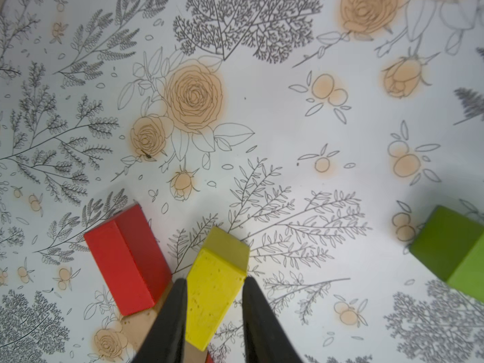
Input: Is the green block located at <482, 262> on the gripper's right or left side?
Output: Right
Input: Should the end effector go left or right so it's aligned with the red block located at <123, 245>?
Output: Left
Input: How far in front of the end effector tip, along its axis, is the yellow block located at <220, 266>?
Output: Roughly 2.7cm
Input: What's the approach-axis offset to the green block located at <482, 262> from the fingertips?
Output: Roughly 0.8cm
